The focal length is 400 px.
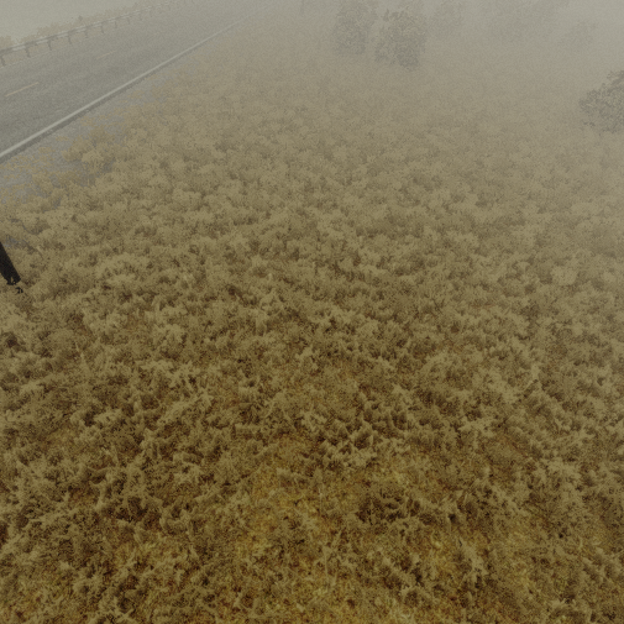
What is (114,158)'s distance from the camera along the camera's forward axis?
13812mm

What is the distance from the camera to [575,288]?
10531 millimetres

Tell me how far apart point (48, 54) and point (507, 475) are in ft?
99.1

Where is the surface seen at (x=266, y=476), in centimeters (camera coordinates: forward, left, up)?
(662, 75, -264)

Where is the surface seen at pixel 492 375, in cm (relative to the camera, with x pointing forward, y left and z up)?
(772, -344, -117)

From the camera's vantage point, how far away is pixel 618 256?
36.5ft

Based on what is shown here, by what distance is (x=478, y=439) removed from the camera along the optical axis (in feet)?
24.1

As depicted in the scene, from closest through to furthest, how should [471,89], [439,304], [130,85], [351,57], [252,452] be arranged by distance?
[252,452] < [439,304] < [130,85] < [471,89] < [351,57]

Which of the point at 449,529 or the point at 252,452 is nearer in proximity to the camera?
the point at 449,529

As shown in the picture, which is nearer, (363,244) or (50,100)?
(363,244)

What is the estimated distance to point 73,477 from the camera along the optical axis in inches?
238

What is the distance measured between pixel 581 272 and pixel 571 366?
3.73 m

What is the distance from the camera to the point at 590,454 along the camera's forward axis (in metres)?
7.00

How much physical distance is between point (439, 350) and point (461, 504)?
2959mm

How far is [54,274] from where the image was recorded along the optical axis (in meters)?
9.11

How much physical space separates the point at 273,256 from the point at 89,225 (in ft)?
17.1

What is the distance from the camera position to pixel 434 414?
7.03 meters

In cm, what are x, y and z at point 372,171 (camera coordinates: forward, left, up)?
(1418, -221, 520)

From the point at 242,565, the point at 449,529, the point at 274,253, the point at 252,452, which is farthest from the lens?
the point at 274,253

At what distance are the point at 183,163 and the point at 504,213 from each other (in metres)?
10.7

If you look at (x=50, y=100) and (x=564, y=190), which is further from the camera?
(x=50, y=100)
